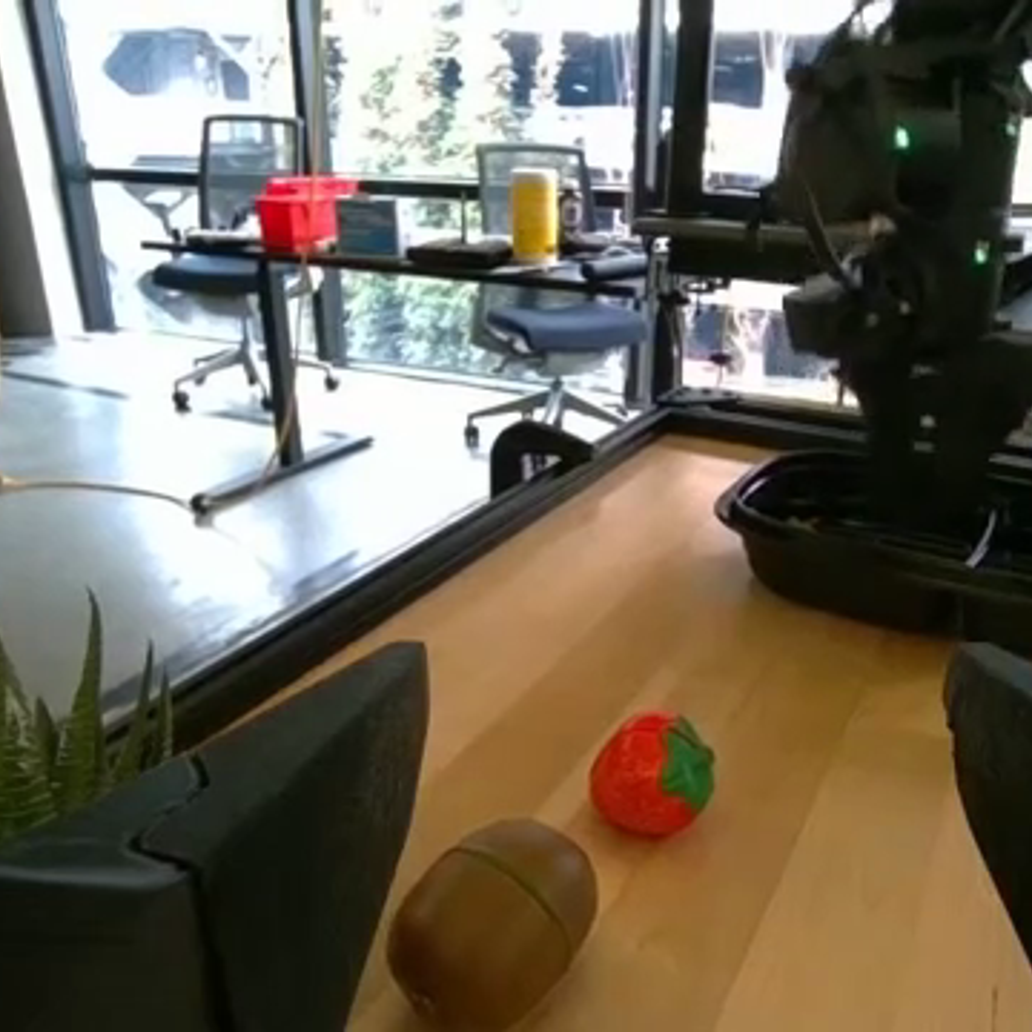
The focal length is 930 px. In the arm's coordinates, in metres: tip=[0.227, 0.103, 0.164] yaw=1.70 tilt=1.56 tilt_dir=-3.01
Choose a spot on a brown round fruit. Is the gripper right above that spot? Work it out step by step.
Brown round fruit: at (494, 918)
Where the gripper would land: below the image
Gap right in the image ≈ -0.036 m
Gap up in the image ≈ 0.103 m
Image right, in the arm's axes = (cos(yaw), sin(yaw)) = (cos(1.70), sin(1.70)) = (-0.129, 0.992)
Image up, in the arm's axes = (-sin(yaw), cos(yaw)) = (-0.992, -0.129)
Move = gap right · image right + gap up · image up = -0.036 · (-0.129, 0.992) + 0.103 · (-0.992, -0.129) = (-0.098, -0.049) m
New position = tip + move = (0.227, 0.103) + (-0.098, -0.049) = (0.129, 0.054) m
Length of the move = √((-0.098)² + (-0.049)²) = 0.110 m
Lined up (within 0.02 m)? 0.110 ≥ 0.02, so no
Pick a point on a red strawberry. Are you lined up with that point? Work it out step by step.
Red strawberry: at (657, 775)
Where the gripper would land: below the image
Gap right in the image ≈ 0.012 m
Gap up in the image ≈ 0.180 m
Image right, in the arm's axes = (cos(yaw), sin(yaw)) = (cos(1.70), sin(1.70)) = (-0.129, 0.992)
Image up, in the arm's axes = (-sin(yaw), cos(yaw)) = (-0.992, -0.129)
Move = gap right · image right + gap up · image up = 0.012 · (-0.129, 0.992) + 0.180 · (-0.992, -0.129) = (-0.180, -0.011) m
New position = tip + move = (0.227, 0.103) + (-0.180, -0.011) = (0.047, 0.092) m
Length of the move = √((-0.180)² + (-0.011)²) = 0.180 m
Lined up (within 0.02 m)? 0.180 ≥ 0.02, so no
